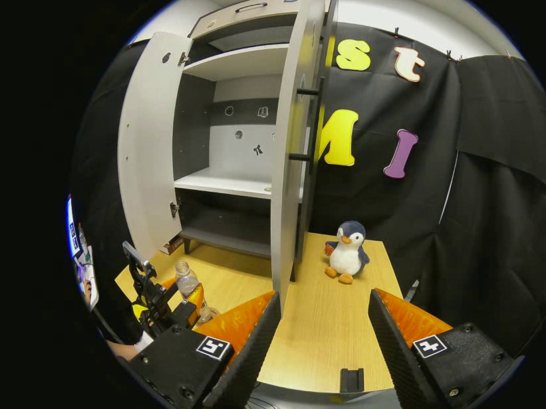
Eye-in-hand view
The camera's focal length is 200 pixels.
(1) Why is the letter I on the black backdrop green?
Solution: It isn't green; it's purple.
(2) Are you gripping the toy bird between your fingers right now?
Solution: No, it's sitting on the table.
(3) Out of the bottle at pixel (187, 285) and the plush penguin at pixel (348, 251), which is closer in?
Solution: the bottle
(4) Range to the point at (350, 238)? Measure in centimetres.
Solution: 60.1 centimetres
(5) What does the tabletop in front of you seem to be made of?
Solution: Light-coloured wood
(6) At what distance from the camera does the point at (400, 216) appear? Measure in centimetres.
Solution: 98.3 centimetres
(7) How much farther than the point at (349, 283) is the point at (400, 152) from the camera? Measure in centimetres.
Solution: 23.8 centimetres
